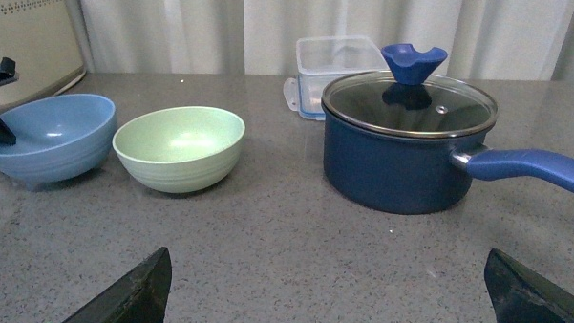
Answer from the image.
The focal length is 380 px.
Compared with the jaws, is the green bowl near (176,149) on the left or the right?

Left.

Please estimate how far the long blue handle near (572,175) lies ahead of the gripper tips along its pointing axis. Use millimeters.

137 millimeters.

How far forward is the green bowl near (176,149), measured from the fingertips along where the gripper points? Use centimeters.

32.5 centimeters.

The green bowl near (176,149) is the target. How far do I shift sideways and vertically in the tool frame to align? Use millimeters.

143 millimeters left, 131 millimeters down.

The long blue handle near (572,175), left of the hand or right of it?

Right.

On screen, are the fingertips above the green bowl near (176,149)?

No.

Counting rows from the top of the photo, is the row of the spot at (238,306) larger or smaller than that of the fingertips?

Larger.

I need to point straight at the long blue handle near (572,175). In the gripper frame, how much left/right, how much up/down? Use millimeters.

176 millimeters right, 55 millimeters down.

